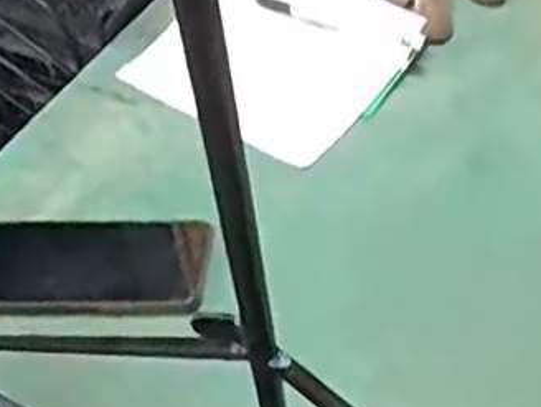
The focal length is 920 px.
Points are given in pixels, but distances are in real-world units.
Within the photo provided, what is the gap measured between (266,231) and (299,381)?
32.6cm

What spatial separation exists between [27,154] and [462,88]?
0.348m

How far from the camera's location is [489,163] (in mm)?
684

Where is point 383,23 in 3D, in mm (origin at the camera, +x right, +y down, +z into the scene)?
(95, -150, 776)

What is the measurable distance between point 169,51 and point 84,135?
123 mm

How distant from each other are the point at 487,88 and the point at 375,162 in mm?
121

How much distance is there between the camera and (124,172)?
71.8cm

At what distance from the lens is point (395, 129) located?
28.24 inches

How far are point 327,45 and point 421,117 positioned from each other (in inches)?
4.41

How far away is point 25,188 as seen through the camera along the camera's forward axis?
715 millimetres

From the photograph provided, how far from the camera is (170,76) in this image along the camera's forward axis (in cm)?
83.5

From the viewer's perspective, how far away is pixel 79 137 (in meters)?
0.754

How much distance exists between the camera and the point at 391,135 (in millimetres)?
713

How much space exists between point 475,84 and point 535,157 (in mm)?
90

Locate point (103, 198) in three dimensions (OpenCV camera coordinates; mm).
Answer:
(-125, -3, 712)

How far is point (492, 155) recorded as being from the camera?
27.06 inches

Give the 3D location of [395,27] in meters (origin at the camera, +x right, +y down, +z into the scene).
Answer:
(0.104, -0.146, 0.770)

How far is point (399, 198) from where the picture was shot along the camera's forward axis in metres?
0.665
